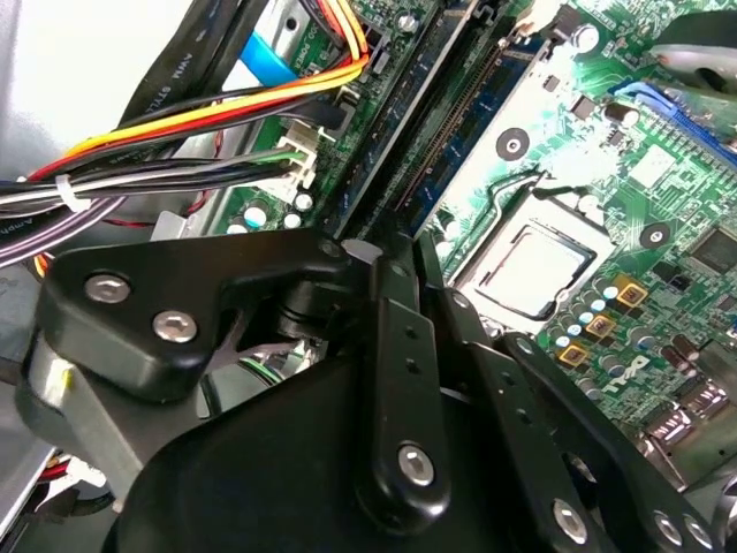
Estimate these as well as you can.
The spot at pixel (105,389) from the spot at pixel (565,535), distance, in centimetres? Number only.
7.1
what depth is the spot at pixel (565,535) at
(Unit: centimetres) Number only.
6.3
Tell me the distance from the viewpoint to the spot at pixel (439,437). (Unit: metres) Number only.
0.071
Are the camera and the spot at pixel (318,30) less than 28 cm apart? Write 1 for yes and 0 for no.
1
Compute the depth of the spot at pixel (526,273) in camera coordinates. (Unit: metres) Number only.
0.184
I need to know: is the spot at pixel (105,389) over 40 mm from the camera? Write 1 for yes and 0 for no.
1
